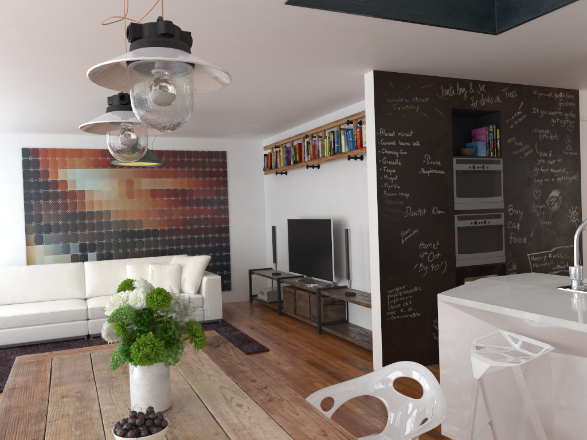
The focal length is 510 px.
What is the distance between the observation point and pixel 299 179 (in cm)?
683

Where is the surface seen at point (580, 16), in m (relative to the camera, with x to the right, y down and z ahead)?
(1.76, -1.24, 3.11)

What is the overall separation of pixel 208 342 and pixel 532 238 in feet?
11.9

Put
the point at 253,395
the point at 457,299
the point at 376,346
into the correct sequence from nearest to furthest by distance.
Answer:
the point at 253,395 → the point at 457,299 → the point at 376,346

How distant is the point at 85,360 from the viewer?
7.58 ft

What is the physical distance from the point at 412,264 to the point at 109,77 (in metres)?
3.39

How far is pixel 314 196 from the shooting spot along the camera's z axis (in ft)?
21.1

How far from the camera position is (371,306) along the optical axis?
4322 mm

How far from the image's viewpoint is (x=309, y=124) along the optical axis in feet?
21.3

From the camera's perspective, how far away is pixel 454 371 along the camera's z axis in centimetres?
285

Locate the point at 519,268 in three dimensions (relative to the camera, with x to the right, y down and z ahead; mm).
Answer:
(2142, 460, 4827)

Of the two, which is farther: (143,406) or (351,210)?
(351,210)

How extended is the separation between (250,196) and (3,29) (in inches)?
201

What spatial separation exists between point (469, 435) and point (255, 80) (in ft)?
10.5

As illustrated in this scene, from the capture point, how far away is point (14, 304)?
229 inches

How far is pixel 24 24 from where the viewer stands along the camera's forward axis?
293 centimetres

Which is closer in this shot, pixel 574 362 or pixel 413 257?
pixel 574 362

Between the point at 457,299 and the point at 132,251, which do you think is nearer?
the point at 457,299

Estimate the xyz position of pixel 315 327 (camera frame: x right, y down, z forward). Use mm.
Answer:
(258, 1262, 5936)

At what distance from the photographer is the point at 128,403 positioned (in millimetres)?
1755

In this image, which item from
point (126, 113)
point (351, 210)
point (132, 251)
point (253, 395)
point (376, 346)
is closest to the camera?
point (253, 395)

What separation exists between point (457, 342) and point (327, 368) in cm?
182

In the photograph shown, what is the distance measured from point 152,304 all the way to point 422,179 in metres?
3.23
